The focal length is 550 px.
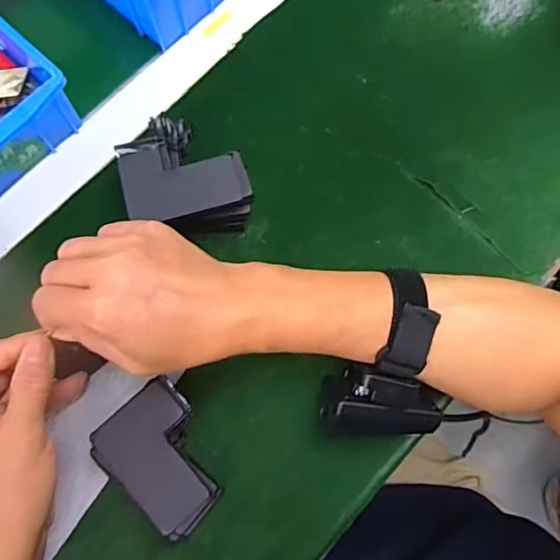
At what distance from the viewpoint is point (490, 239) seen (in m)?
0.39

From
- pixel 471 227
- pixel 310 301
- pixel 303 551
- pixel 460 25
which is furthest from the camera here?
pixel 460 25

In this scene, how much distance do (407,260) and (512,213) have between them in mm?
86

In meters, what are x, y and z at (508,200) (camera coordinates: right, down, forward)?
(0.168, -0.058, 0.401)

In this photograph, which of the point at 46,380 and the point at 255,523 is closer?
the point at 46,380

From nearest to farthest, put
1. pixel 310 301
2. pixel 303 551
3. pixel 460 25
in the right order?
pixel 310 301 → pixel 303 551 → pixel 460 25

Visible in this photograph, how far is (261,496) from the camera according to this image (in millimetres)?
350

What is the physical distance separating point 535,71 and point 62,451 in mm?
447

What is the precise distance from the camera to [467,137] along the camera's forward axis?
1.358ft

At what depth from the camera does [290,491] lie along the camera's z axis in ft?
1.15

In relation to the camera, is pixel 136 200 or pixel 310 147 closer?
pixel 136 200

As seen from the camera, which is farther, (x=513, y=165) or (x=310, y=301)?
(x=513, y=165)

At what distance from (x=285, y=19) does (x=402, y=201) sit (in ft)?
0.60

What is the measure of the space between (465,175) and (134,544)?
1.113 feet

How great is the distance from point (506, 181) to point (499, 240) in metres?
0.05

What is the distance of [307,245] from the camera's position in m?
0.40

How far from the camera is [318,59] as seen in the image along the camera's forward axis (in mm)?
437

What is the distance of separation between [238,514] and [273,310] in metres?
0.14

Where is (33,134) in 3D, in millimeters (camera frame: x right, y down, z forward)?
(-176, -104, 390)

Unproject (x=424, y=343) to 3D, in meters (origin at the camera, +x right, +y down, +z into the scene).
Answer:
(0.081, 0.035, 0.304)

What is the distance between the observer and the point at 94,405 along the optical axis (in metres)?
0.37

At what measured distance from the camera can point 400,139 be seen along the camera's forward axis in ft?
1.35

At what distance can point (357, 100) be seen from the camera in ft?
1.39
